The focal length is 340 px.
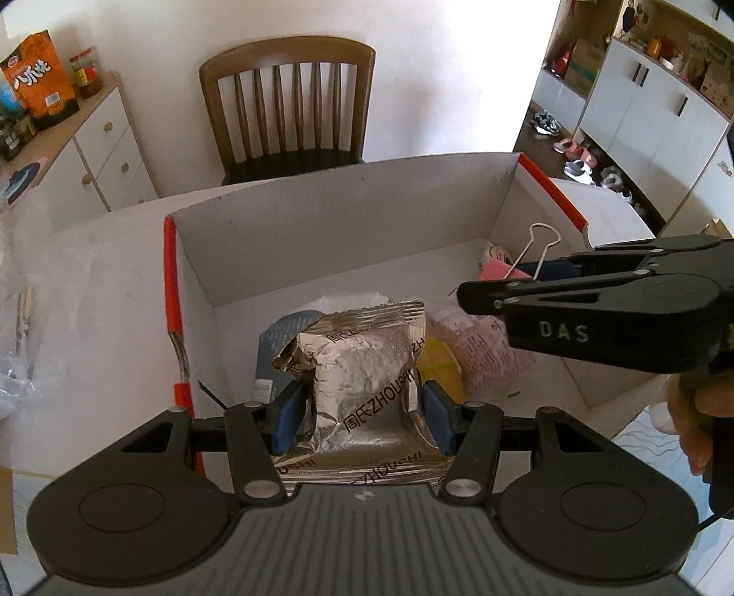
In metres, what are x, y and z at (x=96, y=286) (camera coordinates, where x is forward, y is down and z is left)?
(0.278, -0.021, 0.277)

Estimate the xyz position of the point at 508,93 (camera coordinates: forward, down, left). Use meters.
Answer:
(0.920, -0.715, -0.491)

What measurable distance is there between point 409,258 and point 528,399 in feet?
0.53

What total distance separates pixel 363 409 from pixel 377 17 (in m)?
0.97

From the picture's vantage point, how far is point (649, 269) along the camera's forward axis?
102 mm

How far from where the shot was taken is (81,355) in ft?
0.78

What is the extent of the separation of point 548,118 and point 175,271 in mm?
2773

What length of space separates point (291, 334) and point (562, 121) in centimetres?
280.2

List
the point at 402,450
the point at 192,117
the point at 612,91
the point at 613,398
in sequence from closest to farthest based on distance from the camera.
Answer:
the point at 402,450 → the point at 613,398 → the point at 192,117 → the point at 612,91

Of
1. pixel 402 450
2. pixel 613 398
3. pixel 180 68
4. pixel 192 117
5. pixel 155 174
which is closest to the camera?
pixel 402 450

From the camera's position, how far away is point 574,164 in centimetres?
178.7

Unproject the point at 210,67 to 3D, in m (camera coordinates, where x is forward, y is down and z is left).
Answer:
(0.632, -0.587, 0.376)

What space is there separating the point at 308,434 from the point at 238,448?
0.05 m

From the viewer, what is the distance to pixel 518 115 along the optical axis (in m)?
1.00

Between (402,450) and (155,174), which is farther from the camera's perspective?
(155,174)

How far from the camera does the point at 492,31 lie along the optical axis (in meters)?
0.72

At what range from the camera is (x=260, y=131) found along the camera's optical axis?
873 millimetres

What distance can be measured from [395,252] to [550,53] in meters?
2.87

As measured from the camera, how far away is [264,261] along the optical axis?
0.829 feet

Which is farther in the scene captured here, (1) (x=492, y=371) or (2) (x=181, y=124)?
(2) (x=181, y=124)

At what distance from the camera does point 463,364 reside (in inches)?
8.79

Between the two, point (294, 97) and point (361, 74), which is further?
point (294, 97)

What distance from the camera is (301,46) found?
68.7cm
